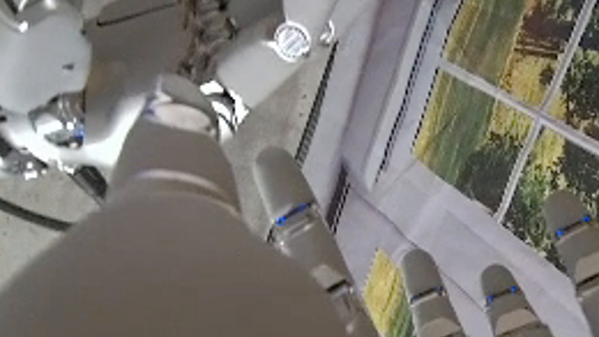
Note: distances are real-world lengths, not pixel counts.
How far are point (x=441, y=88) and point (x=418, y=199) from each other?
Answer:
Around 14.3 centimetres.
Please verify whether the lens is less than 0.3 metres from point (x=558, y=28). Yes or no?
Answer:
No.
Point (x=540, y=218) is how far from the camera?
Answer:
Around 54.6 centimetres.
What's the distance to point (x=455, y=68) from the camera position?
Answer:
Around 69.0 centimetres.
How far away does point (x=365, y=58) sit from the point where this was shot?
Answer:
Around 87.2 centimetres.
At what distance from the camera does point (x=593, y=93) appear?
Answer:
Around 50.6 centimetres.
